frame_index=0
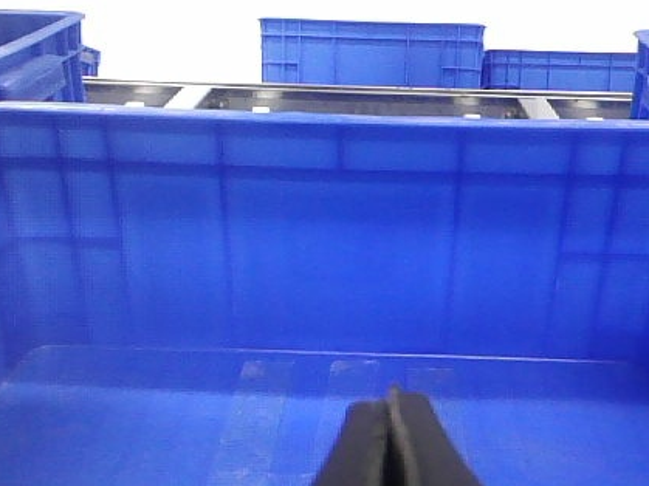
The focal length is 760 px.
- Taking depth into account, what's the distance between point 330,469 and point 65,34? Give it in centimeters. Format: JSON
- {"value_cm": 66.2}
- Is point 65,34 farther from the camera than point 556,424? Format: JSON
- {"value": true}
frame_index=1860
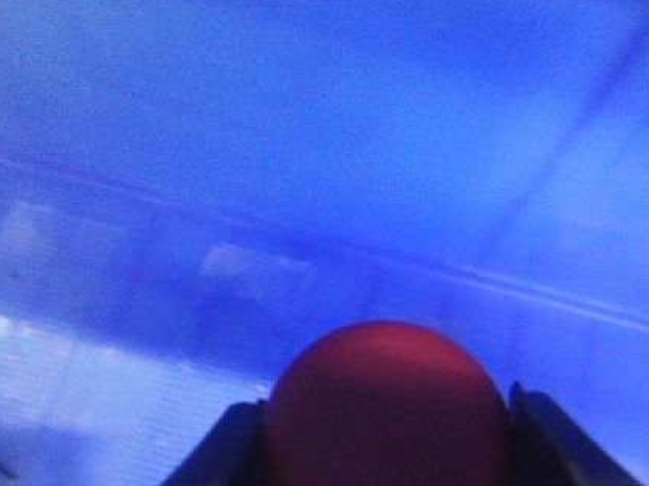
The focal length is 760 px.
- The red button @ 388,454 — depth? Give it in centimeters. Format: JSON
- {"value_cm": 10.4}
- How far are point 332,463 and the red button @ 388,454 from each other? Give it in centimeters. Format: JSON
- {"value_cm": 0.8}
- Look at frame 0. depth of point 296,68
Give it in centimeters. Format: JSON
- {"value_cm": 114.3}
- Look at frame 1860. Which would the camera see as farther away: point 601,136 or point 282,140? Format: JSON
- {"value": "point 282,140"}
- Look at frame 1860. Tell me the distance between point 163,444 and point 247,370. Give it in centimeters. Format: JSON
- {"value_cm": 2.7}
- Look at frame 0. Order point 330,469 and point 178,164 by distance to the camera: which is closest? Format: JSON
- {"value": "point 330,469"}
